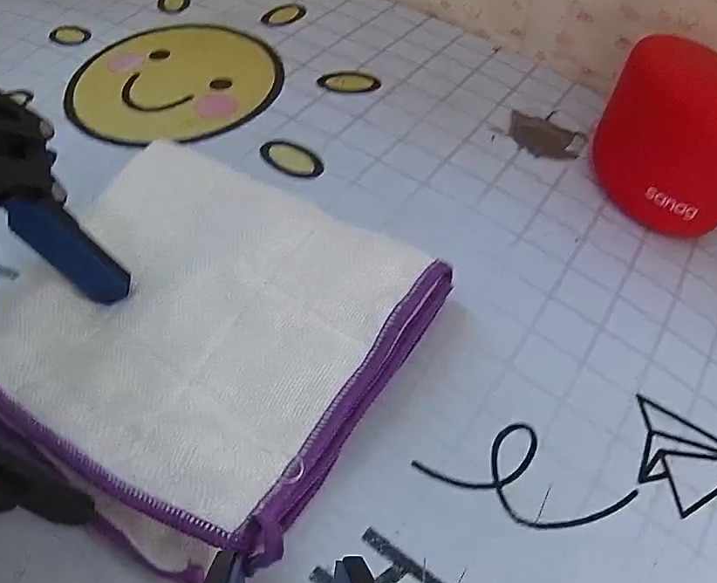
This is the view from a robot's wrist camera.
Prompt: What depth does the camera see the surface at (409,456) at (millimetres)?
Response: 219 millimeters

Prompt: I'd like the distance from the camera to the surface at (242,49). Measure in millimetres.
Response: 355 millimeters

Prompt: For the surface at (260,366) and the surface at (281,234), which is farther from the camera?
Response: The surface at (281,234)

Prompt: Estimate how far from the lens the surface at (352,116) is. Measure in millimetres.
Response: 324 millimeters

